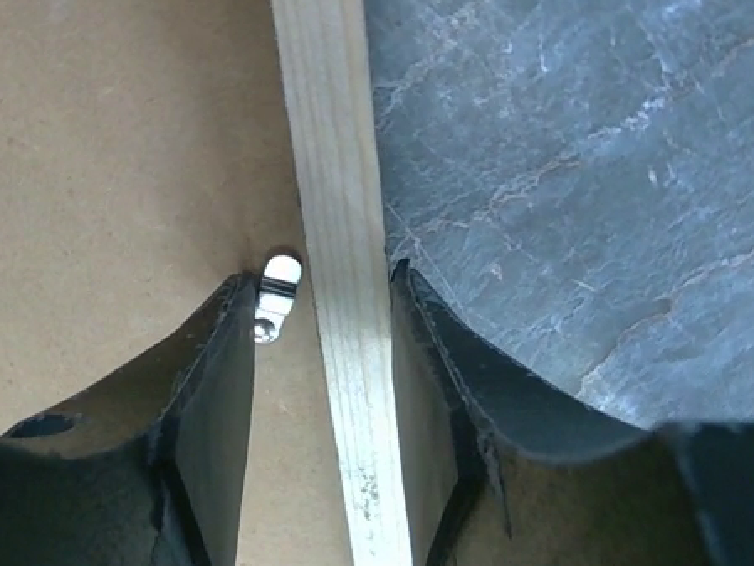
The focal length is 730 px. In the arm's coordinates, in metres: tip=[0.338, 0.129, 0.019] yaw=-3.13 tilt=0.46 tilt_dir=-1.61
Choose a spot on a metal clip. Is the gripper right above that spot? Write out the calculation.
Metal clip: pixel (281, 277)
Going straight down, the gripper lands at: (320, 269)
Gap right in the image ≈ -0.009 m
Gap up in the image ≈ -0.005 m
Image right, in the arm's axes = (cos(yaw), sin(yaw)) = (cos(-3.13), sin(-3.13)) = (-1.000, -0.012)
Image up, in the arm's axes = (-sin(yaw), cos(yaw)) = (0.012, -1.000)
Move = gap right × image right + gap up × image up = -0.009 × (-1.000, -0.012) + (-0.005) × (0.012, -1.000) = (0.009, 0.005) m
Goal = tip + move = (0.338, 0.129) + (0.009, 0.005) = (0.347, 0.134) m
Distance to move = √(0.009² + 0.005²) = 0.010 m
Lined up (within 0.02 m)? 0.010 < 0.02, so yes
